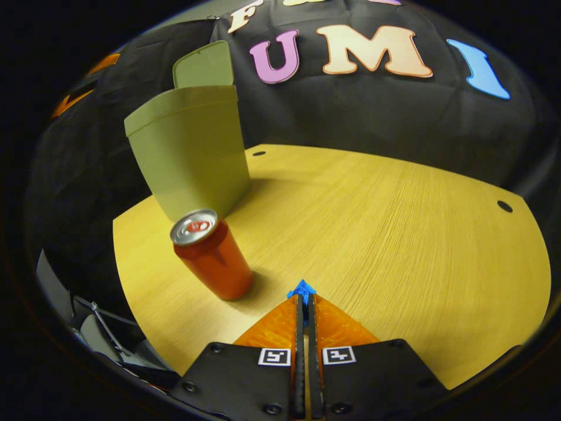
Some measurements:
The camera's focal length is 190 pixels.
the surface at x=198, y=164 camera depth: 28 cm.
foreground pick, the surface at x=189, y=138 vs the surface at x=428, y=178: The surface at x=189, y=138.
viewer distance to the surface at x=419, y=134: 39 cm.
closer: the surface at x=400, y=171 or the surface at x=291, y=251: The surface at x=291, y=251.
